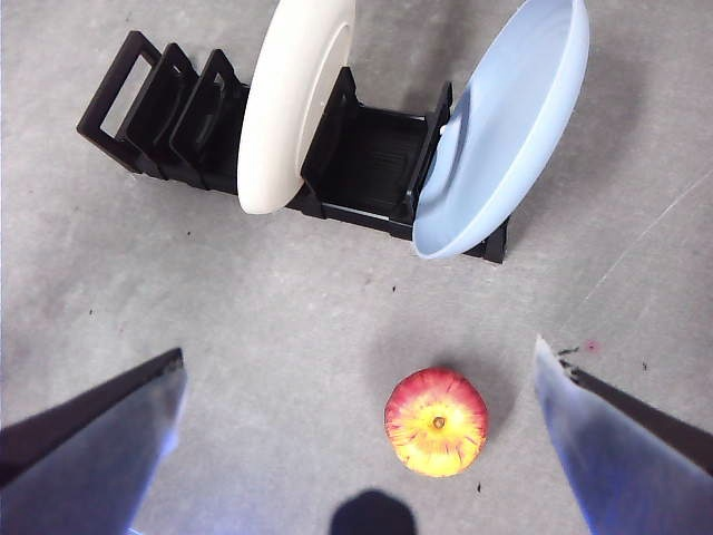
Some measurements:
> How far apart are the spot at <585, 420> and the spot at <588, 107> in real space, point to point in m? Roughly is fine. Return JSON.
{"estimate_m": 0.42}
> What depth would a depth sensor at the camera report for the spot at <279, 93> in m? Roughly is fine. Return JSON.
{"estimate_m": 0.30}
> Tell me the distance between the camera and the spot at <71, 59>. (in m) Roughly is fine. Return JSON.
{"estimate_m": 0.62}
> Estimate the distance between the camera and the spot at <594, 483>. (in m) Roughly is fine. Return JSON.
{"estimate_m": 0.06}
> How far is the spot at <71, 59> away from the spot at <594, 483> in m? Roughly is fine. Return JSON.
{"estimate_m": 0.74}
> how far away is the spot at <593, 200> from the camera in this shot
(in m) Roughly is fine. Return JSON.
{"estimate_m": 0.41}
